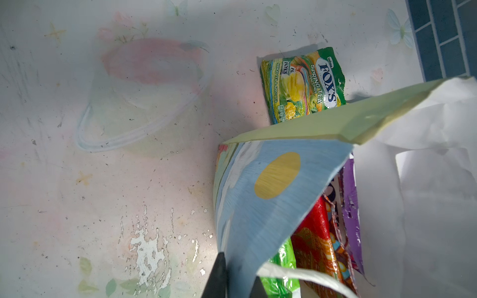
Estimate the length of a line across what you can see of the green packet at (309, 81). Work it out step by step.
Real span ≈ 16.1 cm
Edges: (265, 93), (342, 74)
Span in pixels = √((342 - 265)² + (93 - 74)²) = 79 px
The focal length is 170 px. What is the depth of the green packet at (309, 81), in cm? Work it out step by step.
Distance = focal length × real span / span in pixels = 170 × 16.1 / 79 = 34.6 cm
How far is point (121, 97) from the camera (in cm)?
28.5
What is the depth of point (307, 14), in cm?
36.7
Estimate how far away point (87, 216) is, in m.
0.275
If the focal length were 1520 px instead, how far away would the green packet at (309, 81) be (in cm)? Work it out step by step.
Distance = focal length × real span / span in pixels = 1520 × 16.1 / 79 = 309.8 cm
